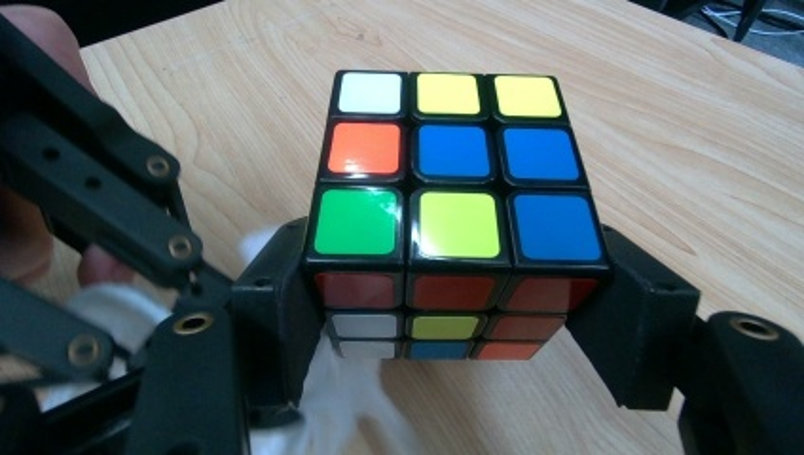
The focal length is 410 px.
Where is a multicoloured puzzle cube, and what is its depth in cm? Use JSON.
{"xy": [456, 258], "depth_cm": 6.5}
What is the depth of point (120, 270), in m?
0.105
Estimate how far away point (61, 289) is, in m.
0.196
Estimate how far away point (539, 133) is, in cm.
8.0
